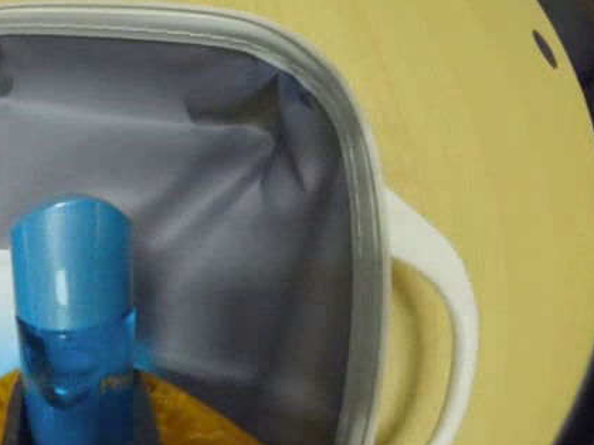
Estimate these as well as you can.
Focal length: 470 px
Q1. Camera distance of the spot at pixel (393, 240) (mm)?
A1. 212 millimetres

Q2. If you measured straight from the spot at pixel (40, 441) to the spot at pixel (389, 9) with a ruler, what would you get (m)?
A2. 0.387 metres

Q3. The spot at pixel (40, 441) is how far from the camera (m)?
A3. 0.103 metres

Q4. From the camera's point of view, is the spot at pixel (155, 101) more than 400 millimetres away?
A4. No

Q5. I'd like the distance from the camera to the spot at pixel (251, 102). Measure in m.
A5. 0.227 metres

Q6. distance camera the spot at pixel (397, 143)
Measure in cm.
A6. 28.5 centimetres

